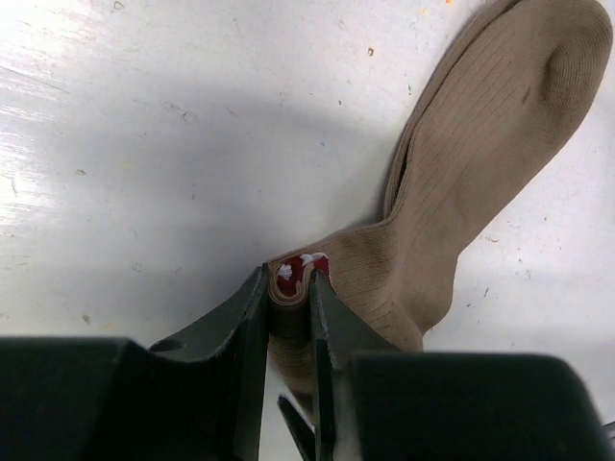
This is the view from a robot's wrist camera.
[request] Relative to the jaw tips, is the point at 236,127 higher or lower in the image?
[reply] Higher.
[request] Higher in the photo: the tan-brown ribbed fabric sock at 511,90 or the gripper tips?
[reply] The tan-brown ribbed fabric sock at 511,90.
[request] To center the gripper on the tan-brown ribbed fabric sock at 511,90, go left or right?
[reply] Right.
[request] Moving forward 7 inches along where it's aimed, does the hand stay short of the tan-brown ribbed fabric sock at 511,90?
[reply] Nope.
